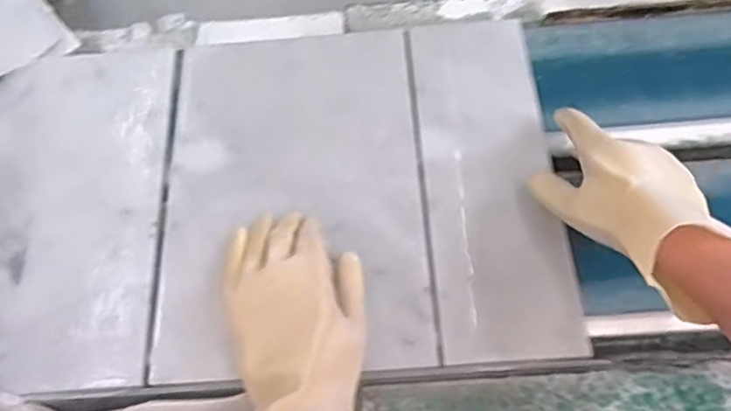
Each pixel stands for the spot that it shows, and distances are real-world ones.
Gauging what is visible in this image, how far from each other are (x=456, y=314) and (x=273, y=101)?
0.783 ft

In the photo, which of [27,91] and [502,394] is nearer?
[502,394]

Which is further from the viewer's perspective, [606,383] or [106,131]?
[106,131]

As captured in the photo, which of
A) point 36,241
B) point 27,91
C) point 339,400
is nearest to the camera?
point 339,400

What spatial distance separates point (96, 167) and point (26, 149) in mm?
70

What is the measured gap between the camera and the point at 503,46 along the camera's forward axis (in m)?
0.567

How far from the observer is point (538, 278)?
0.472 m

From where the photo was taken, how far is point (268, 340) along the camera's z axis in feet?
1.367

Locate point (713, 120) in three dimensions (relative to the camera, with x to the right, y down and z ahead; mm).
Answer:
(285, -70, 533)

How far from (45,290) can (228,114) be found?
0.199 m

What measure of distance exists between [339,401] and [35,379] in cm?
22.8

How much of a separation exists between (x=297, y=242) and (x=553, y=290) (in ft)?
0.612

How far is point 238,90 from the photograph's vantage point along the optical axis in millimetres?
562

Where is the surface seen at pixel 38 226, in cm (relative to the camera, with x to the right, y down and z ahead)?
(-26.2, 1.7, 52.1)

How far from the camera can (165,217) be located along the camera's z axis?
0.515 metres

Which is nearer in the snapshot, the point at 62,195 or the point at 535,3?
the point at 62,195

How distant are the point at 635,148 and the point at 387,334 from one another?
0.208m

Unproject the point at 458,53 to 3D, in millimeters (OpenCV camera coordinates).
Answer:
(80, -131, 561)

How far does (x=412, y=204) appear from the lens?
1.660ft

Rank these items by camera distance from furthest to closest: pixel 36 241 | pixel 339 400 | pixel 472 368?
pixel 36 241 > pixel 472 368 > pixel 339 400

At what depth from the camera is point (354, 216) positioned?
504 mm

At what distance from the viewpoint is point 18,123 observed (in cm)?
57.1

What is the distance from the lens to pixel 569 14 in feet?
1.933
